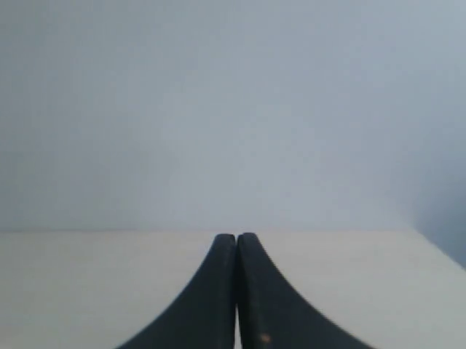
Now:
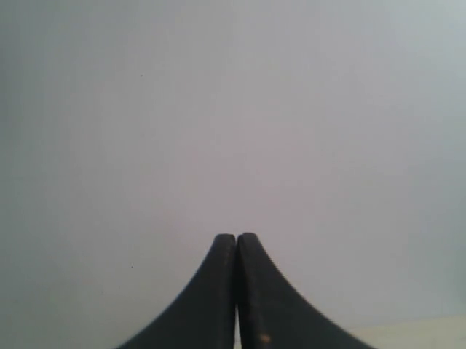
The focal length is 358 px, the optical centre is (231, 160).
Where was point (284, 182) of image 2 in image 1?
[263, 82]
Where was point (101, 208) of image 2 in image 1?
[62, 82]
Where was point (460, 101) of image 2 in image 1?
[459, 21]
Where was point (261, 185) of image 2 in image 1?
[239, 82]
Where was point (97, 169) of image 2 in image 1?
[58, 37]
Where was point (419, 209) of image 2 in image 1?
[390, 127]
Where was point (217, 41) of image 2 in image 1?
out of view
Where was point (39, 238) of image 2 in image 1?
out of view
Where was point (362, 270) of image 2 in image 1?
[323, 179]
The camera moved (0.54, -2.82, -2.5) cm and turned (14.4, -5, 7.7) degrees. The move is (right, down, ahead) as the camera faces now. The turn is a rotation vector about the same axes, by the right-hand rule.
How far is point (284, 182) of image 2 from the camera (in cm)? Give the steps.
Same point in image 1: (263, 82)
Lens distortion: small
Corrected for the turn = (263, 82) rotated by (-14.4, 5, -7.7) degrees = (289, 167)
Parallax in y = 167 - 182 = -15 px
Pixels from centre = 167 - 160 = 7 px
Depth = (focal length · move down - pixels from centre · move ahead) / parallax = (358 · (-2.82) - 7 · (-2.5)) / (-15) = (-1009.56 - (-17.5)) / (-15) = -992.06 / (-15) = 66.1 cm
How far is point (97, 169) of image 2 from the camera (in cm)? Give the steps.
Same point in image 1: (58, 37)
Lens distortion: small
Corrected for the turn = (58, 37) rotated by (-14.4, 5, -7.7) degrees = (94, 154)
Parallax in y = 154 - 169 = -15 px
Pixels from centre = 154 - 160 = -6 px
Depth = (focal length · move down - pixels from centre · move ahead) / parallax = (358 · (-2.82) - (-6) · (-2.5)) / (-15) = (-1009.56 - 15) / (-15) = -1024.56 / (-15) = 68.3 cm
